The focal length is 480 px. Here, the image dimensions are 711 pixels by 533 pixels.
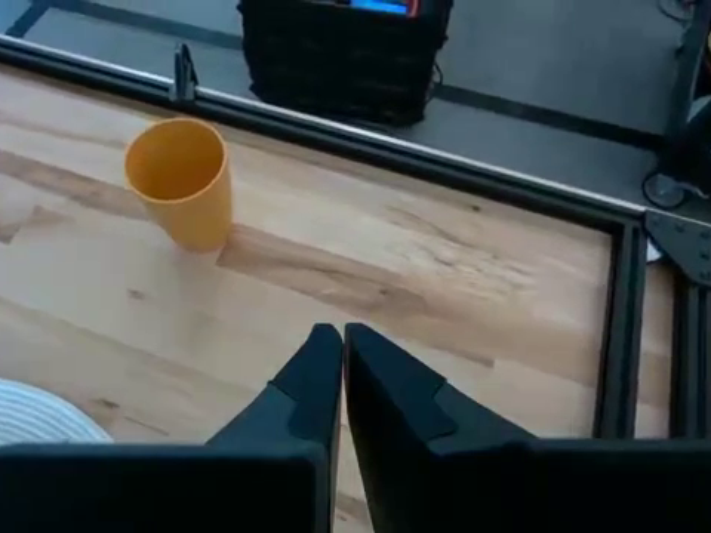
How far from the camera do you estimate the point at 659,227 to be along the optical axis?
446 millimetres

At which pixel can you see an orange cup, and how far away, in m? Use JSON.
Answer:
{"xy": [181, 181], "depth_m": 0.404}

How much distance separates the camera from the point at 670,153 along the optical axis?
1290 mm

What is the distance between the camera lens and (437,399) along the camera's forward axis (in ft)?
0.233

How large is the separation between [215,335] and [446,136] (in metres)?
1.262

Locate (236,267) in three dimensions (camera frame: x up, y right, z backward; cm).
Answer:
(-0.1, -10.8, -42.7)

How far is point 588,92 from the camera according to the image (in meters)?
1.617

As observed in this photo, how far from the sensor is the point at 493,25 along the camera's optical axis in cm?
174.2

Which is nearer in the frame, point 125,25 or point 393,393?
point 393,393

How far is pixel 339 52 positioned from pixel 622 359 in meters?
1.131

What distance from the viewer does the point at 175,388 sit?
377mm

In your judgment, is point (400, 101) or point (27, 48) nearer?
point (27, 48)

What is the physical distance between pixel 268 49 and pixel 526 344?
1.189 metres

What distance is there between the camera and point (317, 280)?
427 millimetres

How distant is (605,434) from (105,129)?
53.4 centimetres

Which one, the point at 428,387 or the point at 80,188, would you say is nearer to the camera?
the point at 428,387

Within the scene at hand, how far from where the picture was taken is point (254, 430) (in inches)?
2.36

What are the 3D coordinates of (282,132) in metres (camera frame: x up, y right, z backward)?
(0.137, -0.075, -0.486)
